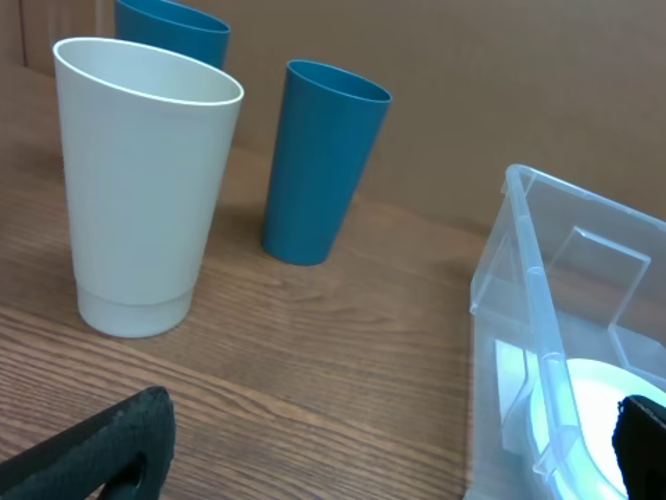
To center the cream cup at column 140, row 181 on the tool axis, the gripper moves 130 mm left and 5 mm up.
For the fingers to line up with the blue cup at column 317, row 159, the hand should shift 66 mm left.
